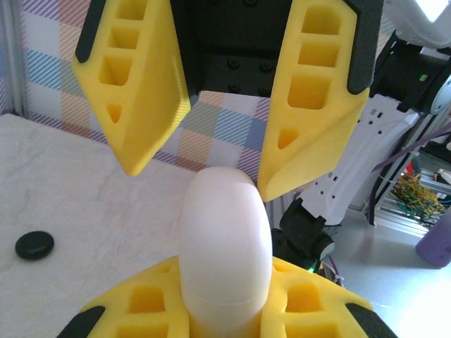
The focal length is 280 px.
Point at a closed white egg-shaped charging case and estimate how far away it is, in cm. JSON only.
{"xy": [225, 239], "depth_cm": 5.4}
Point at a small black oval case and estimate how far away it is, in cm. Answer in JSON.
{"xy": [34, 245], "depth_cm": 40.4}
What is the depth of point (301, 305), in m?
0.068
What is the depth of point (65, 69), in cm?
72.9
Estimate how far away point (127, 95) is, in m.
0.081
